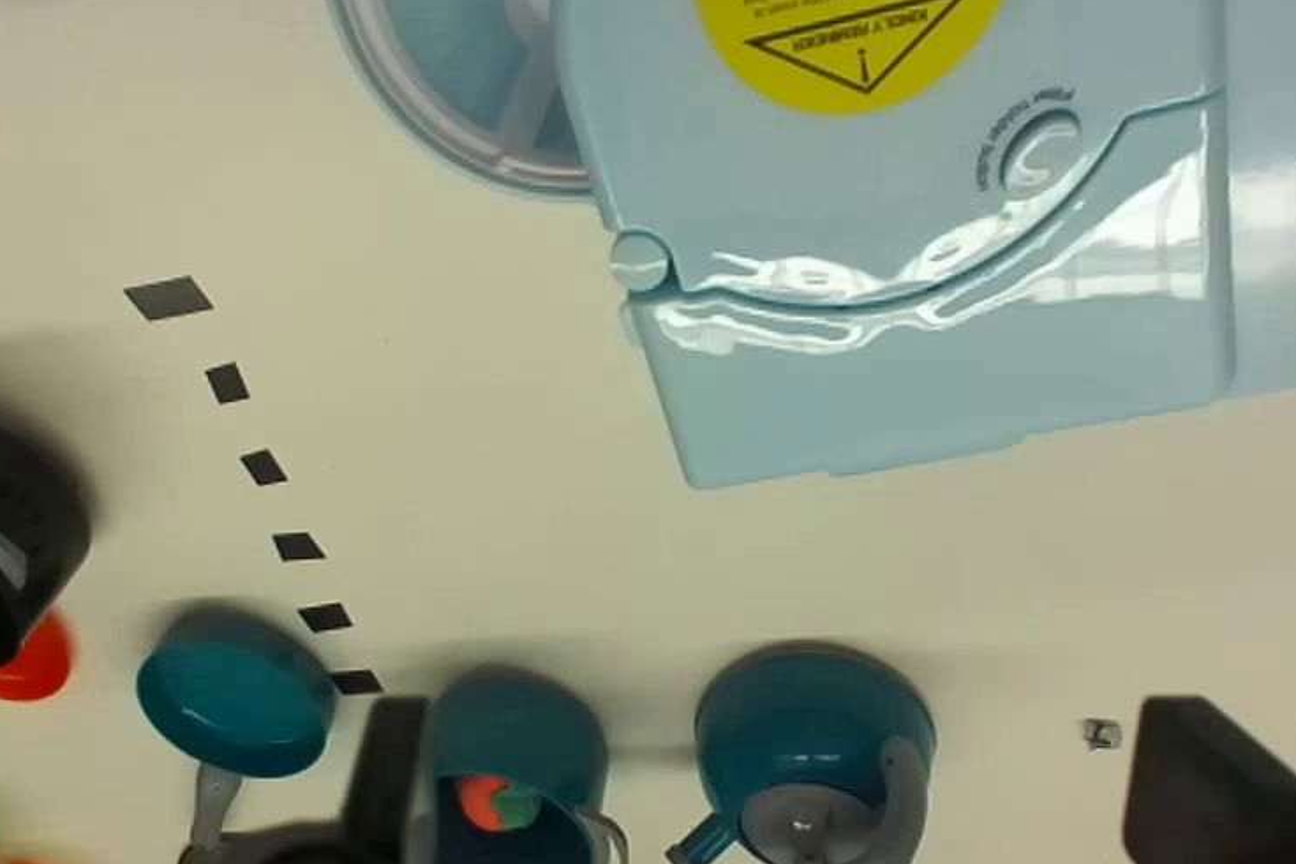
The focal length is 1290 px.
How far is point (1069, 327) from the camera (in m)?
0.319
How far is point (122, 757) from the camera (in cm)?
87.5
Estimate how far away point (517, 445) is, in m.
0.641
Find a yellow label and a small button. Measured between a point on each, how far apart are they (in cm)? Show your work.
Yellow label: at (843, 18), depth: about 28.6 cm
Small button: at (1048, 145), depth: about 29.2 cm
Gap across the image: about 5.4 cm
Depth gap = 29.2 - 28.6 = 0.6 cm
Total distance = sqrt(gap across the image^2 + depth gap^2) = sqrt(5.4^2 + 0.6^2) = 5.4 cm
